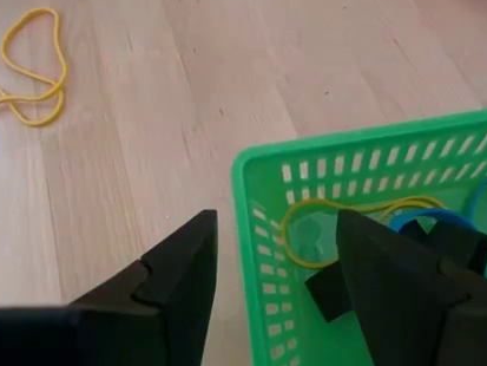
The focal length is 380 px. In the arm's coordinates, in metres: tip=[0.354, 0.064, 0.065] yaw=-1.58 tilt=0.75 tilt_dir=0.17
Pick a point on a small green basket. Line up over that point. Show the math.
Small green basket: at (260, 176)
Where the gripper would land: (296, 259)
Error right in the picture ≈ -0.011 m
Error up in the picture ≈ 0.027 m
Picture right, in the arm's axes = (cos(yaw), sin(yaw)) = (cos(-1.58), sin(-1.58)) = (-0.009, -1.000)
Picture up, in the arm's axes = (-sin(yaw), cos(yaw)) = (1.000, -0.009)
Move = error right × picture right + error up × picture up = -0.011 × (-0.009, -1.000) + 0.027 × (1.000, -0.009) = (0.027, 0.011) m
Goal = tip + move = (0.354, 0.064) + (0.027, 0.011) = (0.381, 0.075) m
Distance to move = √(0.027² + 0.011²) = 0.029 m
Lined up before the move (within 0.02 m)? 0.029 ≥ 0.02, so no
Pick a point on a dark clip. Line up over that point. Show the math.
Dark clip: at (448, 247)
Where the gripper would land: (296, 259)
Error right in the picture ≈ 0.061 m
Error up in the picture ≈ 0.001 m
Picture right, in the arm's axes = (cos(yaw), sin(yaw)) = (cos(-1.58), sin(-1.58)) = (-0.009, -1.000)
Picture up, in the arm's axes = (-sin(yaw), cos(yaw)) = (1.000, -0.009)
Move = error right × picture right + error up × picture up = 0.061 × (-0.009, -1.000) + 0.001 × (1.000, -0.009) = (0.000, -0.061) m
Goal = tip + move = (0.354, 0.064) + (0.000, -0.061) = (0.354, 0.003) m
Distance to move = √(0.000² + (-0.061)²) = 0.061 m
Lined up before the move (within 0.02 m)? 0.061 ≥ 0.02, so no
